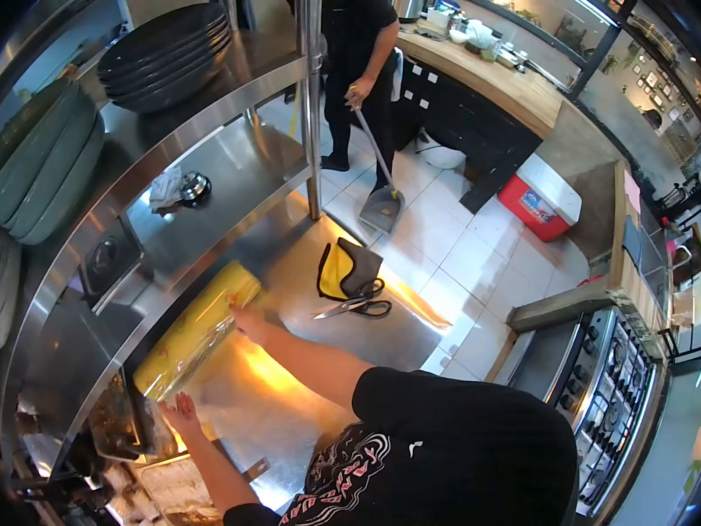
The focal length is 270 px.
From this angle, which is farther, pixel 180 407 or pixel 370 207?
pixel 370 207

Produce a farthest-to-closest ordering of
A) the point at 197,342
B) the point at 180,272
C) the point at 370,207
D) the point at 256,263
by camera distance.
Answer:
the point at 370,207 → the point at 256,263 → the point at 197,342 → the point at 180,272

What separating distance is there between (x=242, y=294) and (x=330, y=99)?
1169mm

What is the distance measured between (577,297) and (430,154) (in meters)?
1.41

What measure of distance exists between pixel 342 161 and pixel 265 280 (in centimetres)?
117.1

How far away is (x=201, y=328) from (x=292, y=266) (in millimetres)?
302

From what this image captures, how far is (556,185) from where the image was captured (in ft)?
4.75

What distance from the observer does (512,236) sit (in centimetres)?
169.5

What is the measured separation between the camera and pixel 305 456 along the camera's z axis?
21.97 inches

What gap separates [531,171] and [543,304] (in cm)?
92.9

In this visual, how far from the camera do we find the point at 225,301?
0.60 metres

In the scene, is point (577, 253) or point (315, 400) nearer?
point (315, 400)

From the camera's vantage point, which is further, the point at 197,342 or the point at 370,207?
the point at 370,207

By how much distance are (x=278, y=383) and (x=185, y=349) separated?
25.4 centimetres

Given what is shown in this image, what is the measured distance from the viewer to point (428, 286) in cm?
156.5

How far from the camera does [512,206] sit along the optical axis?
1.69m

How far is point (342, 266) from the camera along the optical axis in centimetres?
73.4

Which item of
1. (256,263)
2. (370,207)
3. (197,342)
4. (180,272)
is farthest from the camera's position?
(370,207)

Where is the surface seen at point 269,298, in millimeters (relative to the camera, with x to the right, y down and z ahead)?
(-222, 96, 713)

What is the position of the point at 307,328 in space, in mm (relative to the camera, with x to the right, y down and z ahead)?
(-112, 171, 685)

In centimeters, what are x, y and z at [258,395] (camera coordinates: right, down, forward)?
(-23.6, 33.6, 60.1)

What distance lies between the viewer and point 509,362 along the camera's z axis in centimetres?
126.2

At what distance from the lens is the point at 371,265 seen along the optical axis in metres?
0.74
